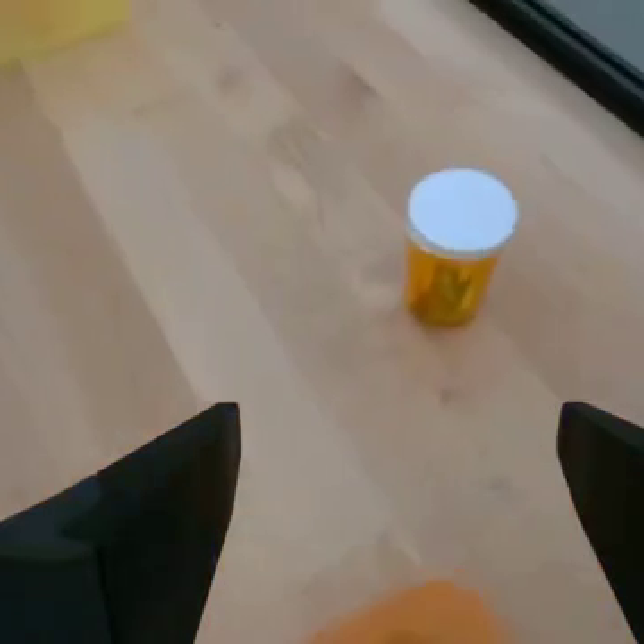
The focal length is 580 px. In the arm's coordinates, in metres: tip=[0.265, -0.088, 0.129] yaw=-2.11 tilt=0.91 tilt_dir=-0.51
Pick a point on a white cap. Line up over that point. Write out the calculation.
White cap: at (460, 204)
Spot straight below the gripper: (384, 552)
Gap right in the image ≈ 0.034 m
Gap up in the image ≈ 0.123 m
Image right, in the arm's axes = (cos(yaw), sin(yaw)) = (cos(-2.11), sin(-2.11)) = (-0.513, -0.858)
Image up, in the arm's axes = (-sin(yaw), cos(yaw)) = (0.858, -0.513)
Move = gap right × image right + gap up × image up = 0.034 × (-0.513, -0.858) + 0.123 × (0.858, -0.513) = (0.088, -0.092) m
Target = tip + move = (0.265, -0.088) + (0.088, -0.092) = (0.353, -0.180) m
Distance to move = √(0.088² + (-0.092)²) = 0.127 m
Already lined up (within 0.02 m)? 0.127 ≥ 0.02, so no
